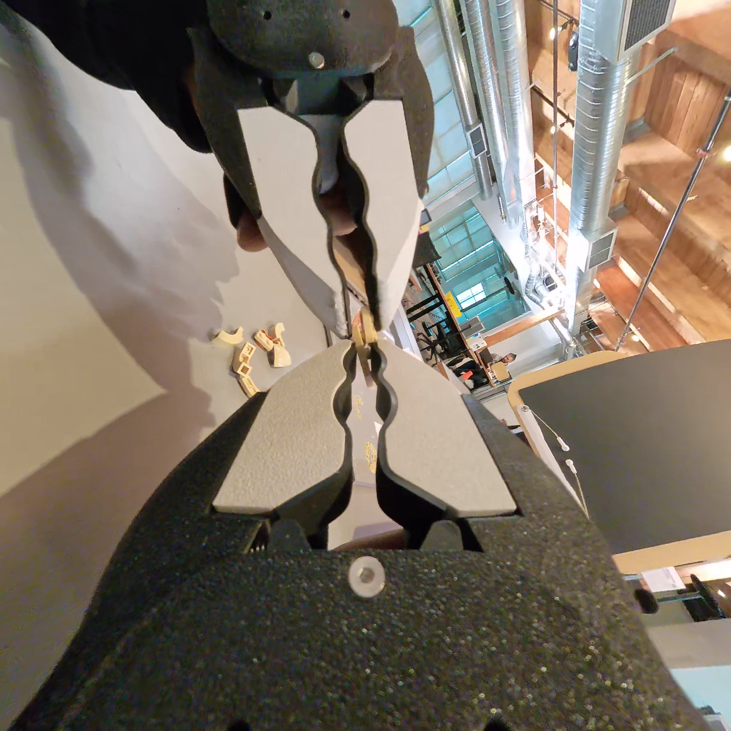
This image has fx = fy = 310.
* **the spot at pixel (617, 556) to the spot at pixel (668, 392) straight line (meters):** 0.298
* **measured depth of the spot at pixel (614, 49) (meters):** 2.092
* **measured depth of the spot at pixel (461, 505) (meters):** 0.064
* **the spot at pixel (623, 296) depth from viewpoint (meters):** 4.700
* **Distance (the spot at pixel (614, 49), the spot at pixel (554, 442)) (meters):** 3.087
